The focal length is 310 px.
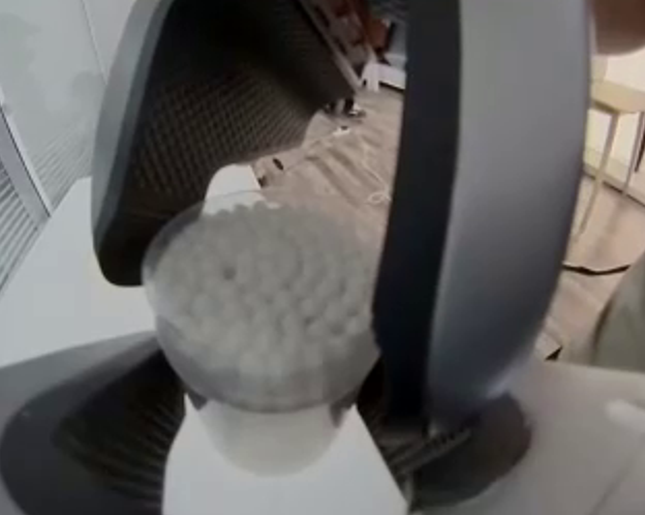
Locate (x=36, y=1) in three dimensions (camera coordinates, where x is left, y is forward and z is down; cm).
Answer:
(96.3, 53.6, -83.8)

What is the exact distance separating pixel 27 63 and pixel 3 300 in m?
0.729

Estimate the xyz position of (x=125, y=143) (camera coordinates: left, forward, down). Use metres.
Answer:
(0.052, 0.068, -0.029)

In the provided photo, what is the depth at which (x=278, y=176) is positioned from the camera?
230.9 centimetres

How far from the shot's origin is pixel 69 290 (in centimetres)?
47.6

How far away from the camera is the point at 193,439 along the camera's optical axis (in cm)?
32.7

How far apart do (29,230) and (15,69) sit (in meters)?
0.468

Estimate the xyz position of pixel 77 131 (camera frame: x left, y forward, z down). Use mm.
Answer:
(941, 895, -452)

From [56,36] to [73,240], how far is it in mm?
921

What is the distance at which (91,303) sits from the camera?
0.460 metres

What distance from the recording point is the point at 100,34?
4.000 feet

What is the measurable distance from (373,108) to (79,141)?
3.235 meters

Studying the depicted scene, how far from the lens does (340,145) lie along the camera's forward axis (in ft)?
8.753

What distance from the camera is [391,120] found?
3088 mm

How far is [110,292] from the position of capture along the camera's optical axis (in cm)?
48.2

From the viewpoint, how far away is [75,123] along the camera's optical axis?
88.3 centimetres

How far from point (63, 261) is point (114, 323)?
0.831 ft

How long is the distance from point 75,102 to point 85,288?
3.150ft
